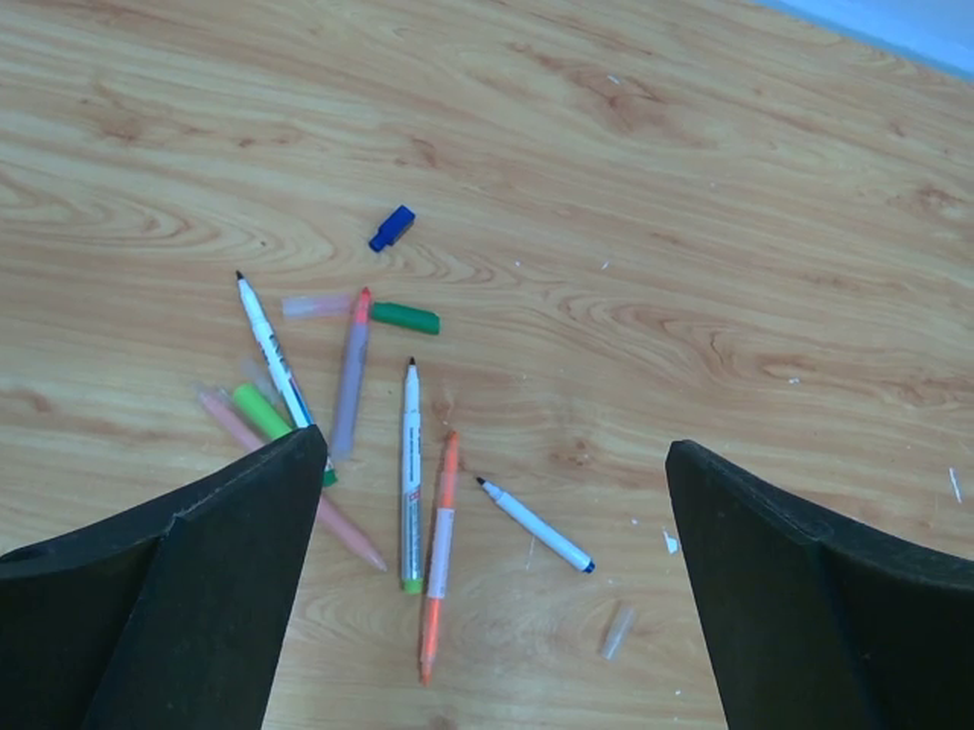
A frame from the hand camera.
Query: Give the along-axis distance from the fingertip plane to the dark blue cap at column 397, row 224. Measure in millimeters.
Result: 224
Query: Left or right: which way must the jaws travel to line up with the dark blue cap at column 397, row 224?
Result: left
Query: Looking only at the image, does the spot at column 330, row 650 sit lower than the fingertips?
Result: Yes.
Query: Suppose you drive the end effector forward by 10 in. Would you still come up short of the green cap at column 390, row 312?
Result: No.
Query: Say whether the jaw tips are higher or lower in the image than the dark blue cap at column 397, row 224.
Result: Lower.
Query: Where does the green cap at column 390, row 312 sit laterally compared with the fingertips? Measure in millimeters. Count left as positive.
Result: +67
